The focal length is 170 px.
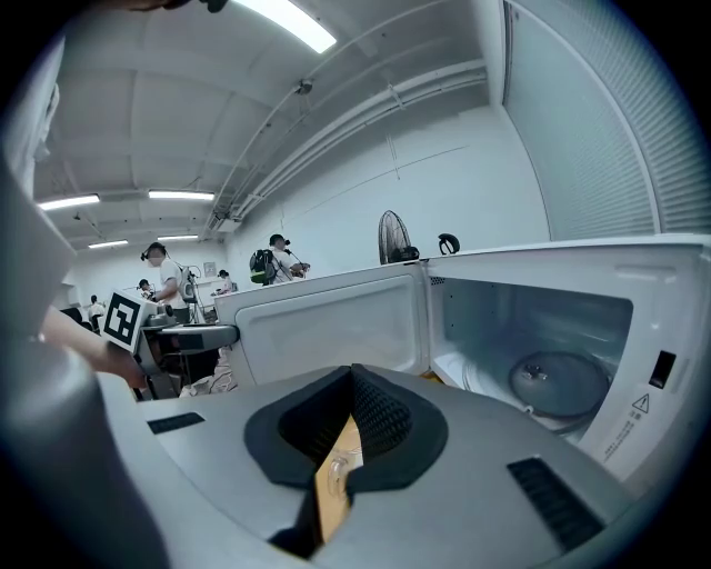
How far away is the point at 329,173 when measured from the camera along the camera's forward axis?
2.38 metres

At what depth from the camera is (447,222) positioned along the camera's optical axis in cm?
152.5

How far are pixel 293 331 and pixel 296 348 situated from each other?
28 mm

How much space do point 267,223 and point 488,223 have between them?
3.93 meters

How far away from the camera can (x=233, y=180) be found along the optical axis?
278.4cm

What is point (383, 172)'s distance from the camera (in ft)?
6.16

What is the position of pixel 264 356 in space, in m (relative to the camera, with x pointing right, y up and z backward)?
(-0.133, -0.118, -0.227)

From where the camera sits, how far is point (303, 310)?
0.24 meters

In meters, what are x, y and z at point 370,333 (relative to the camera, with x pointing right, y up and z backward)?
(0.031, -0.094, -0.279)

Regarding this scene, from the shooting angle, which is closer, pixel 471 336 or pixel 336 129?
pixel 471 336

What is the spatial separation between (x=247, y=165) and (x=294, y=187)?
1071 mm

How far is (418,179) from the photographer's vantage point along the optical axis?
5.396ft

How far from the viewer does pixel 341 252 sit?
2410mm

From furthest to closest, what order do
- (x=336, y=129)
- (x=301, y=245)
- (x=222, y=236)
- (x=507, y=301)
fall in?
(x=222, y=236) > (x=301, y=245) > (x=336, y=129) > (x=507, y=301)

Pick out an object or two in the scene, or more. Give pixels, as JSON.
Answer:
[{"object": "glass turntable", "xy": [556, 385]}, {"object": "cup", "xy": [338, 463]}]

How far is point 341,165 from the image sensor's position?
7.311 feet

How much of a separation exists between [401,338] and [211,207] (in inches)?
191.40

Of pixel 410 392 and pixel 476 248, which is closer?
pixel 410 392
